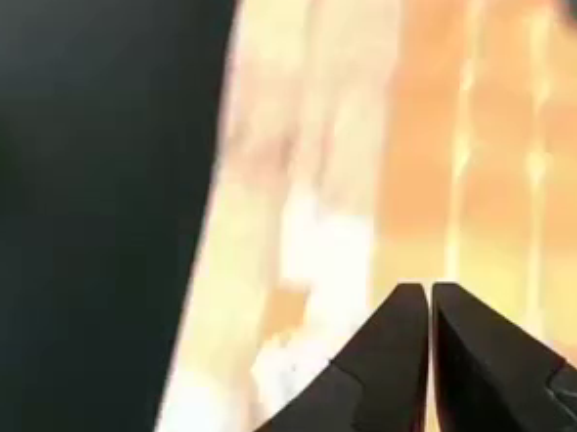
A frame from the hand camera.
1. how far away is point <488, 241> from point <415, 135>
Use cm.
4.9 cm
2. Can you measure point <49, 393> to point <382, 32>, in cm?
18.5 cm
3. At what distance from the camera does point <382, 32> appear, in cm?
24.5 cm
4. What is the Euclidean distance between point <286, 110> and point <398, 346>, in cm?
18.1 cm
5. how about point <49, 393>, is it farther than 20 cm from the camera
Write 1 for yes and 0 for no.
1
